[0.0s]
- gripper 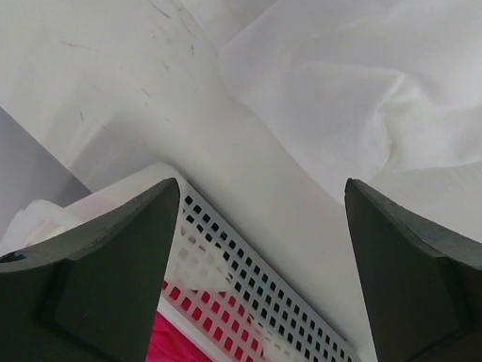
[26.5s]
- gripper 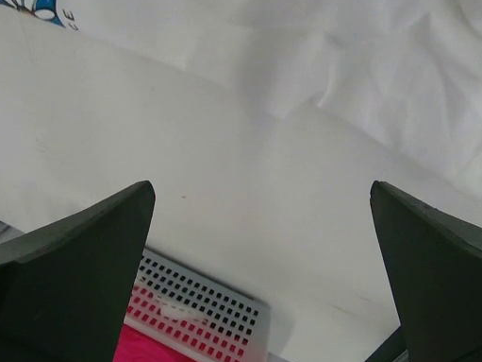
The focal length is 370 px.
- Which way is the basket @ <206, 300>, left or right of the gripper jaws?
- Left
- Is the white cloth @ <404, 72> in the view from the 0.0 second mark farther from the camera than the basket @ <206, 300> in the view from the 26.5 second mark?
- No
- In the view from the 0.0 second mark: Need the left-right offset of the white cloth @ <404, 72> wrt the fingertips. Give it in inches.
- Right: 2.8 inches
